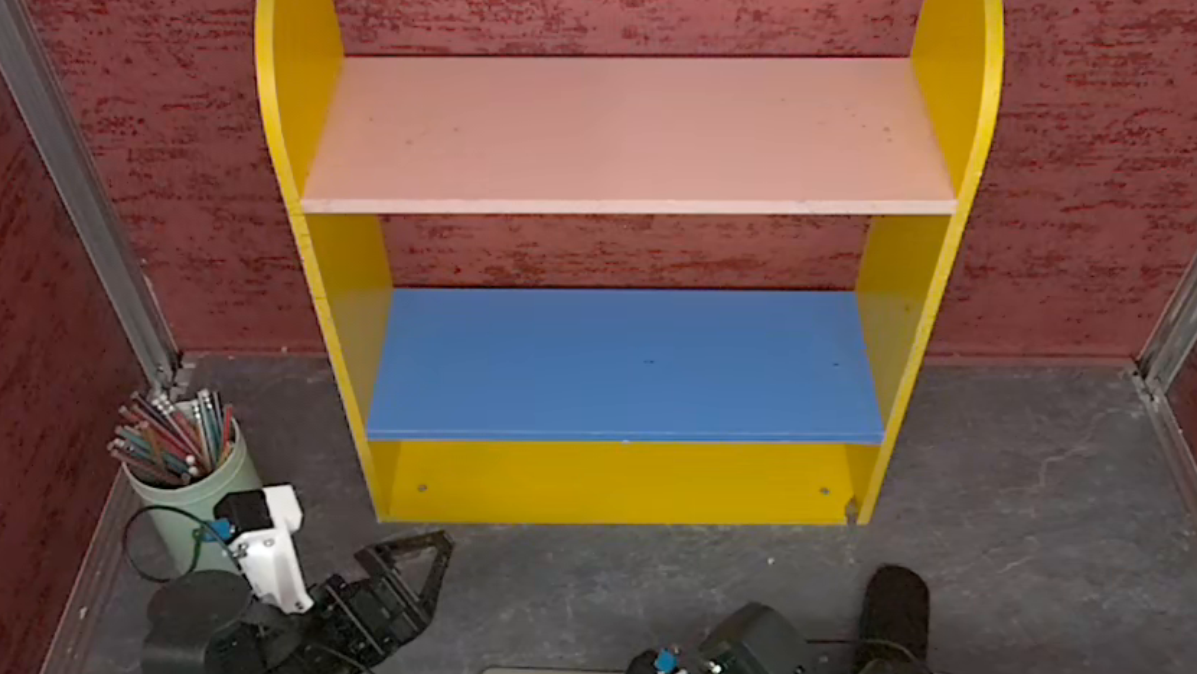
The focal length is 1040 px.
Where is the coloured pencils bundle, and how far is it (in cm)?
(176, 439), 98.5 cm
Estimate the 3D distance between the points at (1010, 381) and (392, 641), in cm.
84.5
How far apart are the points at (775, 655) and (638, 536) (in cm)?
38.3
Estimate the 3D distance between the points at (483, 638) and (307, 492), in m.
0.265
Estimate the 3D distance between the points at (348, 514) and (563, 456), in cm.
23.3
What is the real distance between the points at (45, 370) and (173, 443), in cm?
17.1
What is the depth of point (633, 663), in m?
0.798
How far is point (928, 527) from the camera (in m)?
1.096
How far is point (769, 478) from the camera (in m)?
1.107
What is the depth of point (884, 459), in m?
1.004
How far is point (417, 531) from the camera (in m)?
1.079
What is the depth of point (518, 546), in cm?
106.8
